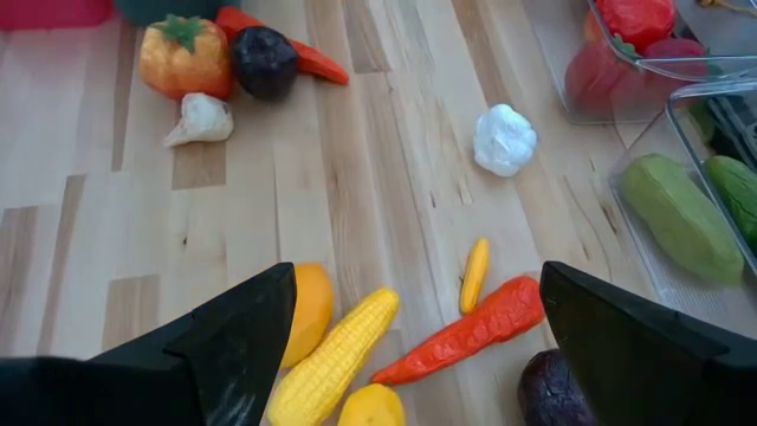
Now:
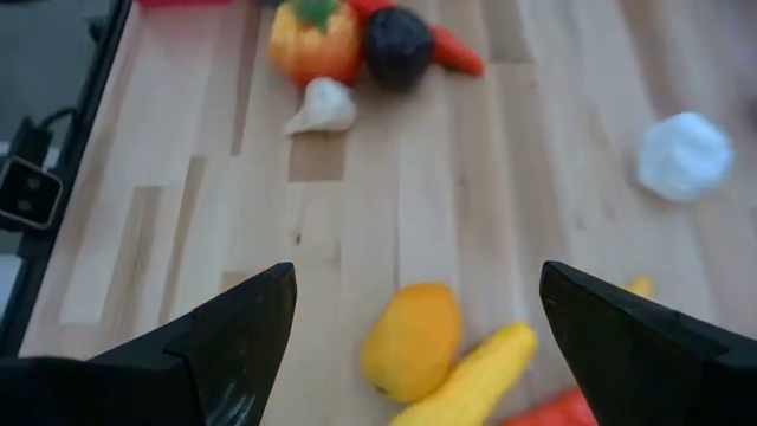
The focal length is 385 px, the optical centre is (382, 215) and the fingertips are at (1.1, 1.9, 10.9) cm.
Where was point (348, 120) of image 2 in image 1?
[225, 130]
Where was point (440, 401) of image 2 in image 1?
[316, 360]
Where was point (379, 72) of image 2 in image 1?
[248, 86]
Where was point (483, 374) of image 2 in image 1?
[352, 333]
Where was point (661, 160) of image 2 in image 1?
[488, 144]
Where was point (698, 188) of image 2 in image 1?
[517, 164]
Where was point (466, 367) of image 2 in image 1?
[339, 329]
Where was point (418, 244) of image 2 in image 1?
[297, 234]
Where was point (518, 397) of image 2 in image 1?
[384, 347]
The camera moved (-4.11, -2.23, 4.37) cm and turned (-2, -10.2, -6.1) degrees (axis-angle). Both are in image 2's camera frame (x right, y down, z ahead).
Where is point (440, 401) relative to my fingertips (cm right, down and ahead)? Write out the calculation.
In image 1: (316, 360)
Lens distortion: small
Corrected for the turn = (316, 360) rotated by (2, 10.2, 6.1) degrees = (372, 338)
Shift in x = 372 − 440 = -68 px
Pixels from centre = 372 − 382 = -10 px
Depth = (focal length × move right − pixels from centre × move ahead) ÷ shift = (385 × (-4.11) − (-10) × 4.37) ÷ (-68) = (-1582.35 − (-43.7)) ÷ (-68) = -1538.65 ÷ (-68) = 22.6 cm
Right of the camera = (x − centre x) × depth ÷ focal length = (440 − 382) × 22.6 ÷ 385 = 3.4 cm
Down from the camera = (y − centre y) × depth ÷ focal length = (401 − 215) × 22.6 ÷ 385 = 10.9 cm
From the fingertips = (right, down, depth) − fingertips = (3.4, 10.9, 22.6) − (1.1, 1.9, 10.9) = (2.3, 9.0, 11.7) cm
If I closed now, would that point be between the fingertips? no
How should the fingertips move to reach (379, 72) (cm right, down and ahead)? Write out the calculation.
In image 1: (248, 86)
Lens distortion: small
Corrected for the turn = (248, 86) rotated by (2, 10.2, 6.1) degrees = (334, 67)
Shift in x = 334 − 379 = -45 px
Pixels from centre = 334 − 382 = -48 px
Depth = (focal length × move right − pixels from centre × move ahead) ÷ shift = (385 × (-4.11) − (-48) × 4.37) ÷ (-45) = (-1582.35 − (-209.76)) ÷ (-45) = -1372.59 ÷ (-45) = 30.5 cm
Right of the camera = (x − centre x) × depth ÷ focal length = (379 − 382) × 30.5 ÷ 385 = -0.2 cm
Down from the camera = (y − centre y) × depth ÷ focal length = (72 − 215) × 30.5 ÷ 385 = -11.3 cm
From the fingertips = (right, down, depth) − fingertips = (-0.2, -11.3, 30.5) − (1.1, 1.9, 10.9) = (-1.3, -13.2, 19.6) cm
If I closed now, would that point be between the fingertips? no
